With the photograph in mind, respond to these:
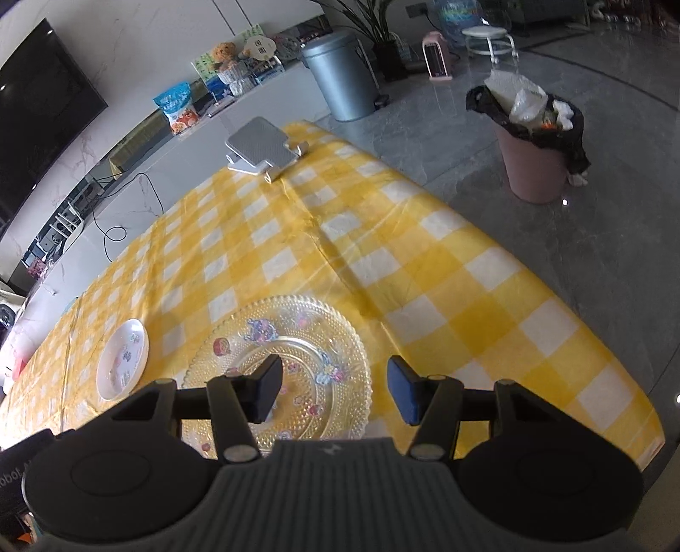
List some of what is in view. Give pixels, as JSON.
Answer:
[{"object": "glass plate", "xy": [298, 340]}]

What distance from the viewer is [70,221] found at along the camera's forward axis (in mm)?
1274

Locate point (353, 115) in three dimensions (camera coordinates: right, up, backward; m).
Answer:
(0.084, 0.755, -1.265)

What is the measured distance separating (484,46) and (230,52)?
133.2 centimetres

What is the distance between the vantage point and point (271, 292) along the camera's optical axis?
25.6 cm

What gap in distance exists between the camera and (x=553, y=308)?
0.516 ft

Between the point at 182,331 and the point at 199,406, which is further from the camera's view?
the point at 182,331

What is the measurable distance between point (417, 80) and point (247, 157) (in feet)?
4.68

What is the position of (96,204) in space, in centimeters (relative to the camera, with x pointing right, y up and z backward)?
(-125.9, 43.0, -130.0)

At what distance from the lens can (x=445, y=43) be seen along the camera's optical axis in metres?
1.13

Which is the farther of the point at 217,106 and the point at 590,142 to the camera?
the point at 217,106

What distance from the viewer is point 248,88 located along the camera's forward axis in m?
1.25

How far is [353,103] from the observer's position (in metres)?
1.22

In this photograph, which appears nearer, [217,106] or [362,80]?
[362,80]

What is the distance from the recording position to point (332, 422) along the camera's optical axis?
171mm

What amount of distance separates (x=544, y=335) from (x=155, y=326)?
343 millimetres

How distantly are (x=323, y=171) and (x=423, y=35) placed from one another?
1942mm

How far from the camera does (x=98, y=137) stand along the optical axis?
116.4 cm
